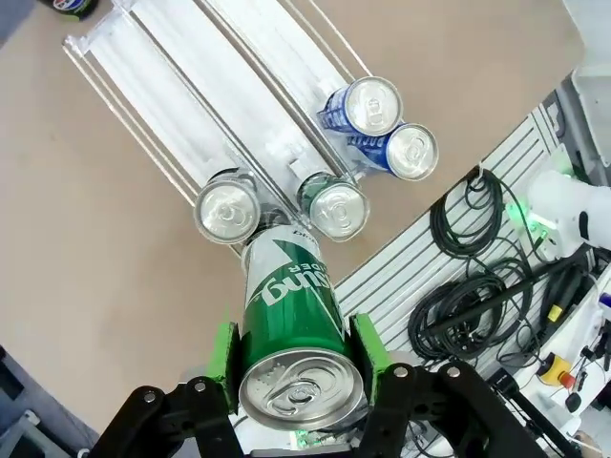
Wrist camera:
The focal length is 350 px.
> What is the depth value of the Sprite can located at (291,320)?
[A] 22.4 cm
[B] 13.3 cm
[B]
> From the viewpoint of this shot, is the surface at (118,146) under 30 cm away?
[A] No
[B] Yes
[A]
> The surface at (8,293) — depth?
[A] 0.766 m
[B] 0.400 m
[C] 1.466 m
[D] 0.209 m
[B]
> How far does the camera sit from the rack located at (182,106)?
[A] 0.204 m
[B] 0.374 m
[B]
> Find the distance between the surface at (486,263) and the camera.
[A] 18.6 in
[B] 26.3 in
[B]
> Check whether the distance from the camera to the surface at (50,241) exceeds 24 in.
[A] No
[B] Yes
[A]
